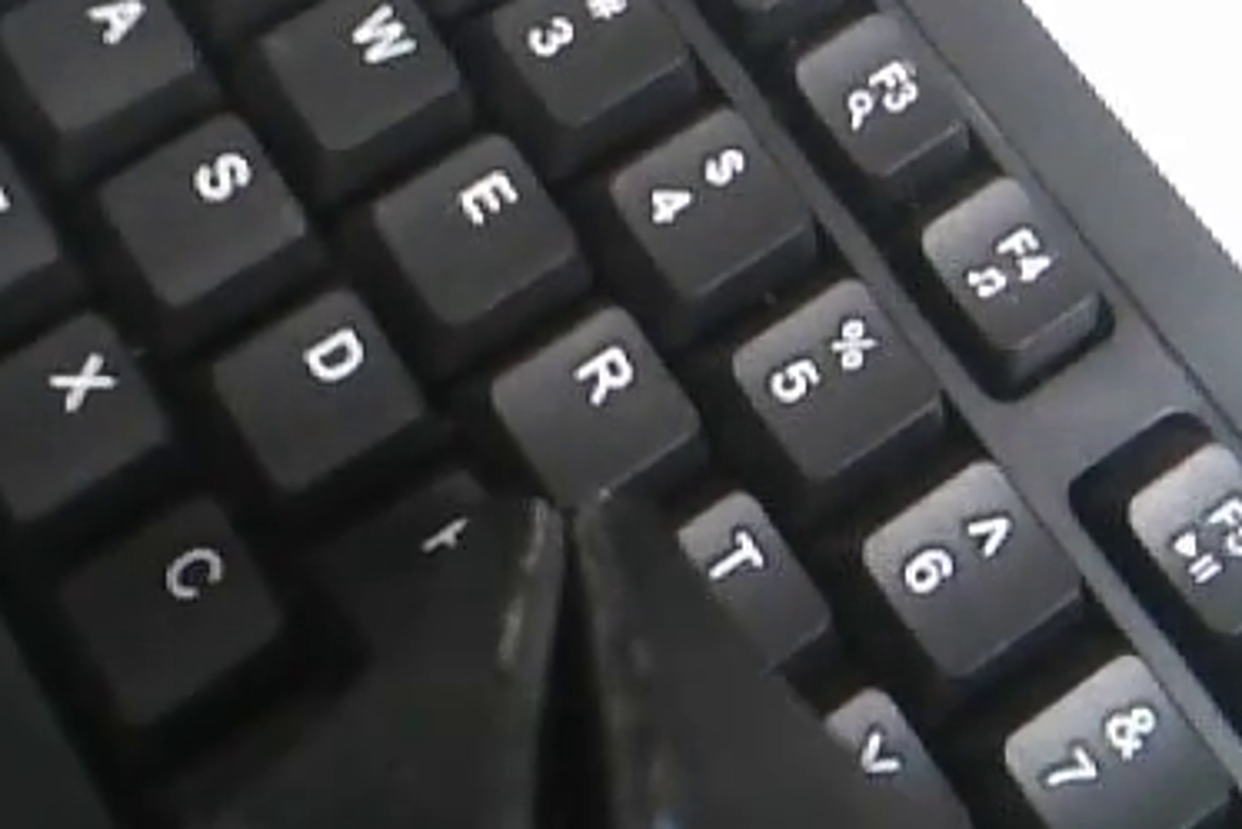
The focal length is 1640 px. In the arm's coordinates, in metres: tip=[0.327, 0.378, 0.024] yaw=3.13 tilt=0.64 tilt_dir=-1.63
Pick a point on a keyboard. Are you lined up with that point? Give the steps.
Keyboard: at (218, 178)
Where the gripper would land, going straight down: (552, 707)
Gap right in the picture ≈ -0.031 m
Gap up in the picture ≈ 0.046 m
Picture right, in the arm's axes = (cos(yaw), sin(yaw)) = (cos(3.13), sin(3.13)) = (-1.000, 0.012)
Picture up, in the arm's axes = (-sin(yaw), cos(yaw)) = (-0.012, -1.000)
Move = gap right × picture right + gap up × picture up = -0.031 × (-1.000, 0.012) + 0.046 × (-0.012, -1.000) = (0.030, -0.046) m
New position = tip + move = (0.327, 0.378) + (0.030, -0.046) = (0.357, 0.332) m
Distance to move = √(0.030² + (-0.046)²) = 0.055 m
Lined up (within 0.02 m)? 0.055 ≥ 0.02, so no
